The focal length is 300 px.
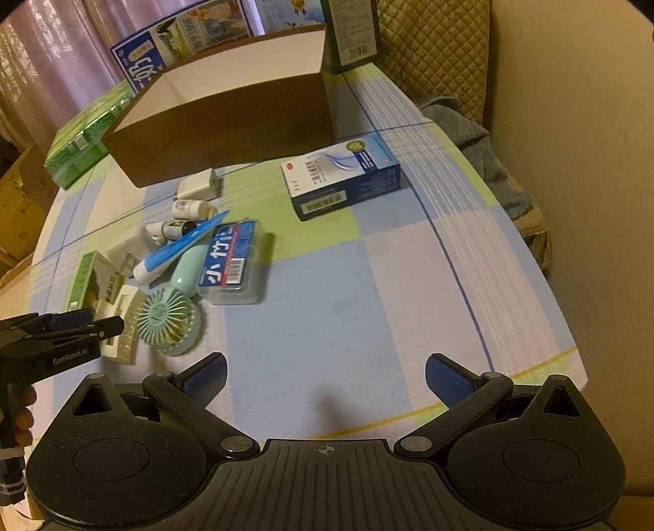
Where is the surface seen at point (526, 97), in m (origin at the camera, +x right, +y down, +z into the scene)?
(0.564, -0.523, 0.609)

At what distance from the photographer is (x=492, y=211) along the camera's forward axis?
0.963 ft

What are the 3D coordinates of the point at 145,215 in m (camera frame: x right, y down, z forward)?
(-0.271, -0.100, 0.393)

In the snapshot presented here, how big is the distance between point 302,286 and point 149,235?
0.206 meters

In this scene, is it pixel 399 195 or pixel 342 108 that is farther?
pixel 342 108

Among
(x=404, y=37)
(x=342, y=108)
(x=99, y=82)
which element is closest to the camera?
(x=342, y=108)

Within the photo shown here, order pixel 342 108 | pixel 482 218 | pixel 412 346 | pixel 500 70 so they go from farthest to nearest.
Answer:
pixel 500 70
pixel 342 108
pixel 482 218
pixel 412 346

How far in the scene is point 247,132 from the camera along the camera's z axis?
1.147ft

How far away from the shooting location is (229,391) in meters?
0.250

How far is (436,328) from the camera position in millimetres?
247

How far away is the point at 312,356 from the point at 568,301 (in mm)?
887

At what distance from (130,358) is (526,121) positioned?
103.9cm

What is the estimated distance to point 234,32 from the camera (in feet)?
1.398

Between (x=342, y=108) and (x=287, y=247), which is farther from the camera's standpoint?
(x=342, y=108)

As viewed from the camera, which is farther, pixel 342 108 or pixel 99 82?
pixel 99 82

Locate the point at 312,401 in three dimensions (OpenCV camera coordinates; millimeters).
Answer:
(-11, 97, 236)

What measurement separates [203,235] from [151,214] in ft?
0.563

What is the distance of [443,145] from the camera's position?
356 millimetres

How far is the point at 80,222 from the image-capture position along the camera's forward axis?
43.2 centimetres

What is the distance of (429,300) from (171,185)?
40.0 cm

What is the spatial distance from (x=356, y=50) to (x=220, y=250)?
483 mm

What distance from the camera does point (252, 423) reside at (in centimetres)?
23.4

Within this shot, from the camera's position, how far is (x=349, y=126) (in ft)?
1.321
